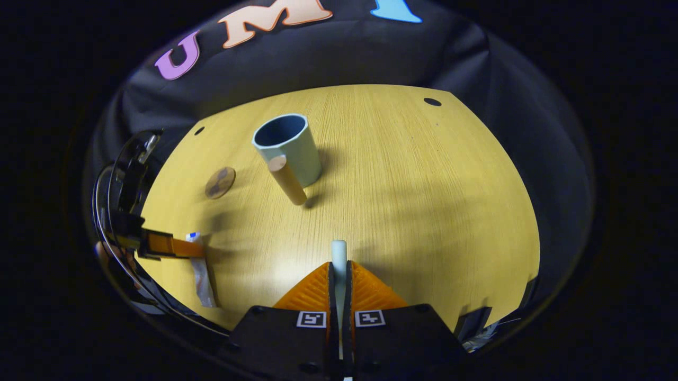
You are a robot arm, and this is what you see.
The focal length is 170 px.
> Compare the light blue cup seen at (x=287, y=148) with the pale toothbrush seen at (x=339, y=250): which one is closer to the camera? Reply in plain English.
The pale toothbrush, I think.
> Compare the yellow wooden tabletop seen at (x=413, y=185) with the wooden handle seen at (x=287, y=180): which one is closer to the camera? Reply in plain English.
The wooden handle, I think.
> Compare the point at (x=284, y=277) with the point at (x=223, y=152): which one is closer to the camera? Reply in plain English.
The point at (x=284, y=277), I think.
